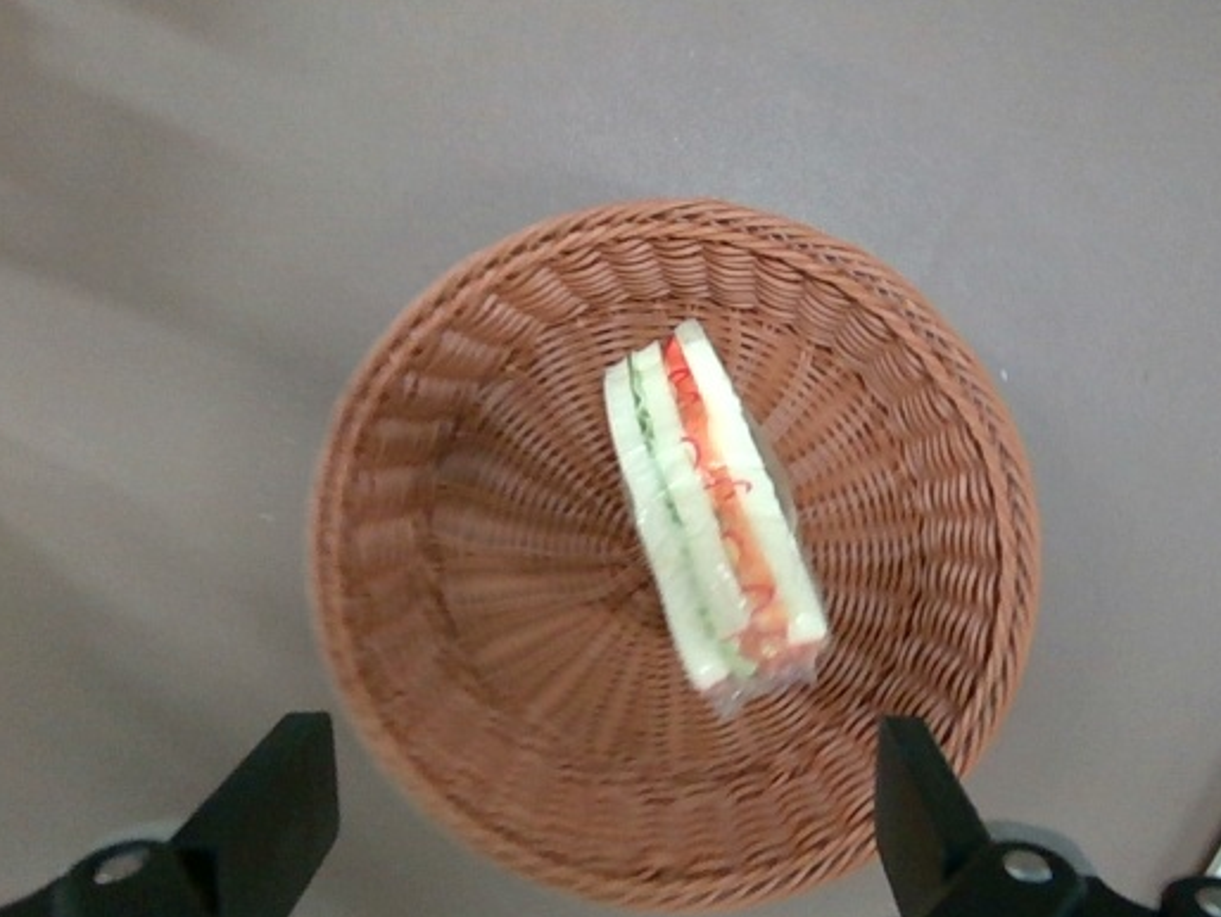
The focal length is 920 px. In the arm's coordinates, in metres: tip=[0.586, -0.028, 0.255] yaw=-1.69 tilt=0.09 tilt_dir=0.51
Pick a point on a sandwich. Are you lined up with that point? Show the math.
Sandwich: pixel (709, 521)
Going straight down, the gripper lands at: (665, 546)
Error right in the image ≈ 0.015 m
Error up in the image ≈ 0.008 m
Image right, in the arm's axes = (cos(yaw), sin(yaw)) = (cos(-1.69), sin(-1.69)) = (-0.119, -0.993)
Image up, in the arm's axes = (-sin(yaw), cos(yaw)) = (0.993, -0.119)
Move = error right · image right + error up · image up = 0.015 · (-0.119, -0.993) + 0.008 · (0.993, -0.119) = (0.006, -0.016) m
Target = tip + move = (0.586, -0.028) + (0.006, -0.016) = (0.592, -0.044) m
Length of the move = √(0.006² + (-0.016)²) = 0.017 m
Lined up (within 0.02 m)? 0.017 < 0.02, so yes
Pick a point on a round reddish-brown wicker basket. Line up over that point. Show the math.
Round reddish-brown wicker basket: pixel (440, 566)
Going straight down, the gripper lands at: (665, 546)
Error right in the image ≈ -0.107 m
Error up in the image ≈ -0.031 m
Image right, in the arm's axes = (cos(yaw), sin(yaw)) = (cos(-1.69), sin(-1.69)) = (-0.119, -0.993)
Image up, in the arm's axes = (-sin(yaw), cos(yaw)) = (0.993, -0.119)
Move = error right · image right + error up · image up = -0.107 · (-0.119, -0.993) + (-0.031) · (0.993, -0.119) = (-0.018, 0.110) m
Target = tip + move = (0.586, -0.028) + (-0.018, 0.110) = (0.568, 0.082) m
Length of the move = √((-0.018)² + 0.110²) = 0.111 m
Lined up before the move (within 0.02 m)? 0.111 ≥ 0.02, so no
